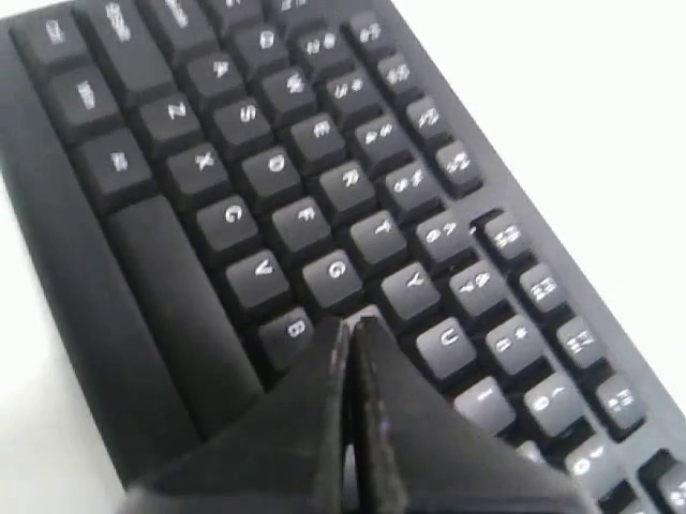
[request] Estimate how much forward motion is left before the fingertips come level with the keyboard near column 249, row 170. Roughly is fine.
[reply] ~55mm
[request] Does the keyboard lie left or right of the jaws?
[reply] left
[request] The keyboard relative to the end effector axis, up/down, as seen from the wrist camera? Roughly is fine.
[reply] up: 36mm
